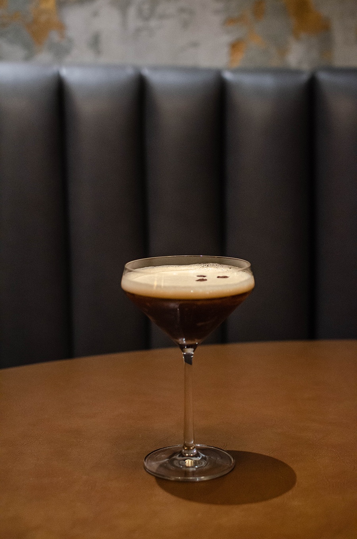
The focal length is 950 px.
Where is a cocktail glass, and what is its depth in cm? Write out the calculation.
Position in the image: (187, 325)
Edges: (187, 256), (189, 480)
Size in the image = √((189 − 187)² + (480 − 256)²) = 224 px
True size ≈ 17.9 cm
Distance = focal length × true size ÷ size in the image = 950 × 17.9 ÷ 224 = 75.9 cm
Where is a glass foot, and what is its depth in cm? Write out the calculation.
Position in the image: (188, 464)
Edges: (144, 464), (235, 463)
Size in the image = √((235 − 144)² + (464 − 463)²) = 91 px
True size ≈ 7.1 cm
Distance = focal length × true size ÷ size in the image = 950 × 7.1 ÷ 91 = 74.1 cm
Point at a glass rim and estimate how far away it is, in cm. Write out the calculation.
Position in the image: (182, 257)
Edges: (125, 264), (249, 262)
Size in the image = √((249 − 125)² + (264 − 262)²) = 124 px
True size ≈ 10.2 cm
Distance = focal length × true size ÷ size in the image = 950 × 10.2 ÷ 124 = 78.1 cm
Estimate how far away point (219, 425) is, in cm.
83.3
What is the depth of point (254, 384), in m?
0.953
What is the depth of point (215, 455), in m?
0.759
